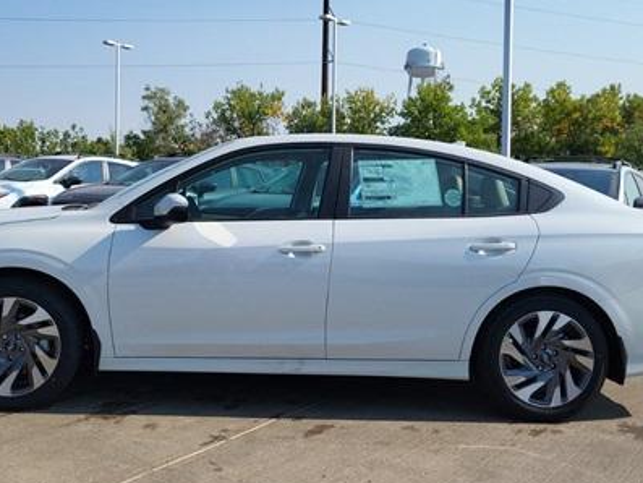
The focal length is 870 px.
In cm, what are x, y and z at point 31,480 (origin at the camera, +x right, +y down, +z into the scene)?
(-132, 109, 392)

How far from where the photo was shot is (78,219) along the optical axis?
495 cm

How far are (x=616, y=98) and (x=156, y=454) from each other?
51294mm

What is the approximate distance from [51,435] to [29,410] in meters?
0.43

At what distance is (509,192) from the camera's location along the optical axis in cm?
515

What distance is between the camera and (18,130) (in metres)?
47.9

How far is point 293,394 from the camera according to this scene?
17.9 ft

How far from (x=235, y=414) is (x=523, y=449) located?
5.19ft

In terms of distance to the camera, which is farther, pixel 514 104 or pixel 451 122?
pixel 514 104

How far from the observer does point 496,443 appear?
471 centimetres

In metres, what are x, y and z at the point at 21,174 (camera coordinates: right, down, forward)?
(-5.24, -1.17, 14.78)

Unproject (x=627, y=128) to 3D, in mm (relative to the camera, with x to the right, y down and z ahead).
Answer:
(17906, -6649, 52036)

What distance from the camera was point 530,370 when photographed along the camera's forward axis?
503 cm

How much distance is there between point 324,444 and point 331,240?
110 cm

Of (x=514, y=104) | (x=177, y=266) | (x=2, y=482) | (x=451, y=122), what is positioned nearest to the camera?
(x=2, y=482)

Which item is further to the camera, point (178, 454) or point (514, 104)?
point (514, 104)

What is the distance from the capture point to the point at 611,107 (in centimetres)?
5005

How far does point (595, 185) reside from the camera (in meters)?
10.7

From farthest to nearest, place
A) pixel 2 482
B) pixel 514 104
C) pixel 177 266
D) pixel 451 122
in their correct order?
pixel 514 104 → pixel 451 122 → pixel 177 266 → pixel 2 482

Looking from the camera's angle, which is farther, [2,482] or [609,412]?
[609,412]

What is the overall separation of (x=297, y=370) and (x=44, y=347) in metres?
1.43

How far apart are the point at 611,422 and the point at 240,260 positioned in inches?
92.6

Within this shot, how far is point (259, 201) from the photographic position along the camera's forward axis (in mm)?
5021
